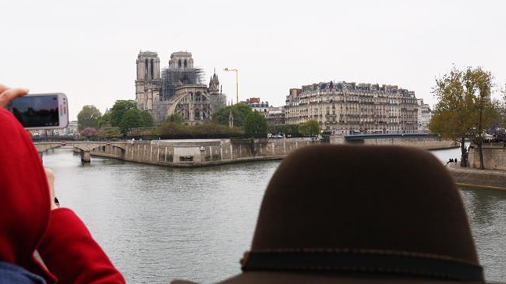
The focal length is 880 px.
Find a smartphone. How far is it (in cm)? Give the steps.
Location: (41, 110)
Endpoints: (8, 109), (68, 112)
Size in pixels = √((68 - 8)² + (112 - 109)²) = 60 px
Physical size ≈ 12.0 cm
Distance = focal length · physical size / size in pixels = 880 · 12.0 / 60 = 176.0 cm
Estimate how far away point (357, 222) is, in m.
1.597
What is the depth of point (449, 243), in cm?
159.6
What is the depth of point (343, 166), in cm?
160.0
